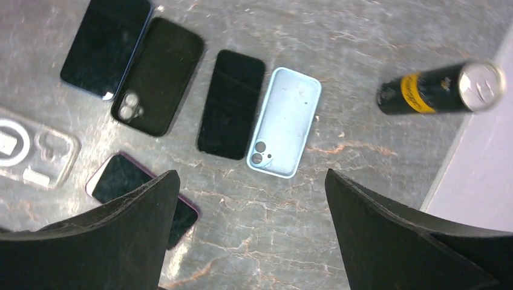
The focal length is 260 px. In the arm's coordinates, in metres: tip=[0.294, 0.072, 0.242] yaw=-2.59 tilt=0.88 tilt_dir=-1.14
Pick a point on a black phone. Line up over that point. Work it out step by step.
Black phone: pixel (239, 69)
Going straight down, the gripper lands at: (230, 155)
Offset right in the image ≈ 0.014 m
Offset up in the image ≈ 0.120 m
Image right, in the arm's axes = (cos(yaw), sin(yaw)) = (cos(-2.59), sin(-2.59)) = (-0.852, -0.524)
Image up, in the arm's axes = (-sin(yaw), cos(yaw)) = (0.524, -0.852)
Move = offset right * image right + offset up * image up = 0.014 * (-0.852, -0.524) + 0.120 * (0.524, -0.852) = (0.051, -0.110) m
Target = tip + move = (0.294, 0.072) + (0.051, -0.110) = (0.345, -0.038) m
Length of the move = sqrt(0.051^2 + (-0.110)^2) = 0.121 m
Lined up before the move (within 0.02 m)? 0.121 >= 0.02, so no
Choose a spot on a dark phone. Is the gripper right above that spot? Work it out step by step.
Dark phone: pixel (166, 60)
Going straight down, the gripper lands at: (230, 155)
Offset right in the image ≈ -0.085 m
Offset up in the image ≈ 0.131 m
Image right, in the arm's axes = (cos(yaw), sin(yaw)) = (cos(-2.59), sin(-2.59)) = (-0.852, -0.524)
Image up, in the arm's axes = (-sin(yaw), cos(yaw)) = (0.524, -0.852)
Move = offset right * image right + offset up * image up = -0.085 * (-0.852, -0.524) + 0.131 * (0.524, -0.852) = (0.141, -0.067) m
Target = tip + move = (0.294, 0.072) + (0.141, -0.067) = (0.435, 0.005) m
Length of the move = sqrt(0.141^2 + (-0.067)^2) = 0.156 m
Lined up (within 0.02 m)? 0.156 >= 0.02, so no
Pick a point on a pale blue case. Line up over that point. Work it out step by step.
Pale blue case: pixel (289, 106)
Going straight down, the gripper lands at: (230, 155)
Offset right in the image ≈ 0.088 m
Offset up in the image ≈ 0.072 m
Image right, in the arm's axes = (cos(yaw), sin(yaw)) = (cos(-2.59), sin(-2.59)) = (-0.852, -0.524)
Image up, in the arm's axes = (-sin(yaw), cos(yaw)) = (0.524, -0.852)
Move = offset right * image right + offset up * image up = 0.088 * (-0.852, -0.524) + 0.072 * (0.524, -0.852) = (-0.037, -0.107) m
Target = tip + move = (0.294, 0.072) + (-0.037, -0.107) = (0.257, -0.035) m
Length of the move = sqrt((-0.037)^2 + (-0.107)^2) = 0.113 m
Lined up before the move (within 0.02 m)? 0.113 >= 0.02, so no
